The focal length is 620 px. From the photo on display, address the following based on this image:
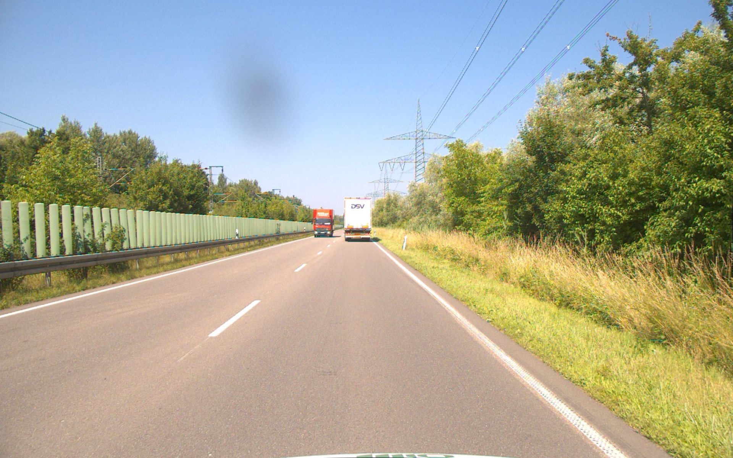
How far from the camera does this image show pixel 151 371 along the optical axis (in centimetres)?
656

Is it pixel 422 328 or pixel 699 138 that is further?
pixel 699 138

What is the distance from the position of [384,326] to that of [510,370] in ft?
10.1

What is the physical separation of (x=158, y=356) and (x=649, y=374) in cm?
541

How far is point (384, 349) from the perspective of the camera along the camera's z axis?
7757mm

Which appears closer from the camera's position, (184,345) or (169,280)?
(184,345)

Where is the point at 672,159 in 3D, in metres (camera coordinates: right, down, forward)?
(7.03, -1.46, 14.41)

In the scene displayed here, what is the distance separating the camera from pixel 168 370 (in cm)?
653

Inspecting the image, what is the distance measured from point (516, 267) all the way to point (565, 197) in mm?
4488

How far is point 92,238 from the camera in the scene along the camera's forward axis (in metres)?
17.0

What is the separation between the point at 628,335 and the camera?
27.4ft

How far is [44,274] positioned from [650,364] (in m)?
12.6

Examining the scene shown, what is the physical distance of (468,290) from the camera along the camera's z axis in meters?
14.1

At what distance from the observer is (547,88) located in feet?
106

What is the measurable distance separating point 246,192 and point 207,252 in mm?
34392

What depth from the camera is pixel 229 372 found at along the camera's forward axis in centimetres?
645

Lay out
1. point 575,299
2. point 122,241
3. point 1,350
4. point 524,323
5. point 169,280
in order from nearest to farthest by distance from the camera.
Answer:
point 1,350
point 524,323
point 575,299
point 169,280
point 122,241

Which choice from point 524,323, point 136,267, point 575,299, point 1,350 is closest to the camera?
point 1,350

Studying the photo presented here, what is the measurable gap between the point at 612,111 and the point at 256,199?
53.1m

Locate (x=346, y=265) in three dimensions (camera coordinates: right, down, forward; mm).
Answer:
(-1019, 1484, 24039)

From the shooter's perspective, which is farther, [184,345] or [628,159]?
[628,159]

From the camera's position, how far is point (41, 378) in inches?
245

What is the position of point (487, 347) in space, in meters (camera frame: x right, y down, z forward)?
(1.52, 1.54, 8.13)
